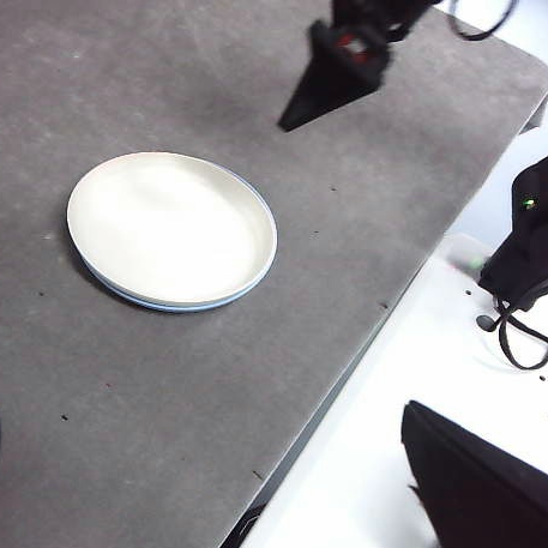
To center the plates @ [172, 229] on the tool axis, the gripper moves 3 cm to the left and 7 cm down.
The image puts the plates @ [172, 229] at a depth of 55 cm.
